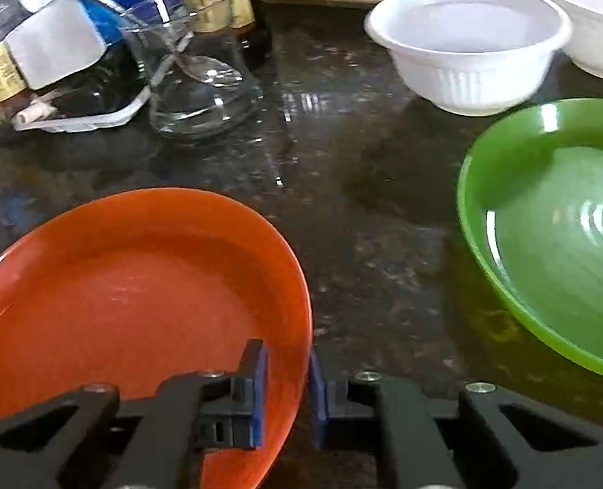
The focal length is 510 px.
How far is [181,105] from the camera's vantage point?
1.108 feet

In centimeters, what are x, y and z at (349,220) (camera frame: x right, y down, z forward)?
(2.4, -1.2, 25.9)

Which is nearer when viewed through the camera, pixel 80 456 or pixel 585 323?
pixel 80 456

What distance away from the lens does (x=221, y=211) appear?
19.9cm

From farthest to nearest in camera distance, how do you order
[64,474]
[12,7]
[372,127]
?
1. [12,7]
2. [372,127]
3. [64,474]

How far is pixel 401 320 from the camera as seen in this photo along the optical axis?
21.1cm

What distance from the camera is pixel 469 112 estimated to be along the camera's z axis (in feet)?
0.970

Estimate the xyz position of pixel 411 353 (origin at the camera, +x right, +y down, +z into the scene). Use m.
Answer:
(0.044, 0.043, 0.198)

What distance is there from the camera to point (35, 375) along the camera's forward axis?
18.1 centimetres

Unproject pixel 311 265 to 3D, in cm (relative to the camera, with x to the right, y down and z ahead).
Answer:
(0.5, 1.0, 24.2)

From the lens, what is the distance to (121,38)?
0.346m

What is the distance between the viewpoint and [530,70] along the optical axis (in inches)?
10.07

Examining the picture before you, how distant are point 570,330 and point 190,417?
168mm

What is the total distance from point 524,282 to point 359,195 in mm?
100

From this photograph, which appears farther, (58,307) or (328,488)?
(58,307)

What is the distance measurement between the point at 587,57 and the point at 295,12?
29.1cm

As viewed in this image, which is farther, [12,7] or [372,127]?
[12,7]

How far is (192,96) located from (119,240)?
6.06 inches

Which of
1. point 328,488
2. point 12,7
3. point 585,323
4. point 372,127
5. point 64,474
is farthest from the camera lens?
point 12,7

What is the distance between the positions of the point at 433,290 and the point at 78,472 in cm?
17.8

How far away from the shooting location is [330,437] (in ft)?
0.301

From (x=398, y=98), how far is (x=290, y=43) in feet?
0.464

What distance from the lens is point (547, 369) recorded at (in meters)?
0.179
